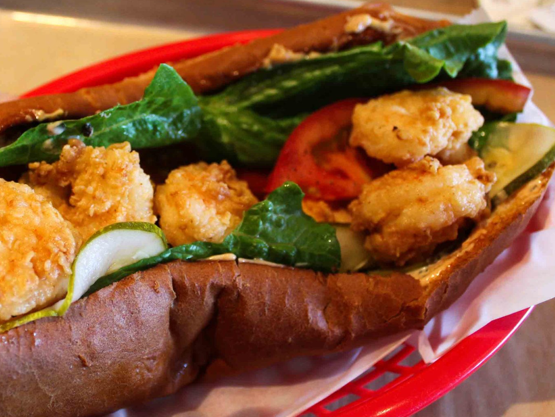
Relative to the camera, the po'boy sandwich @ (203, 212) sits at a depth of 0.21 metres.
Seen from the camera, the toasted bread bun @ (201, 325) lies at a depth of 0.21 metres.
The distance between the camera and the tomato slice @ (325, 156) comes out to 0.24 metres.
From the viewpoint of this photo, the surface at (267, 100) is 0.25 metres away.
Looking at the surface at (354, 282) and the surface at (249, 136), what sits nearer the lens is the surface at (354, 282).
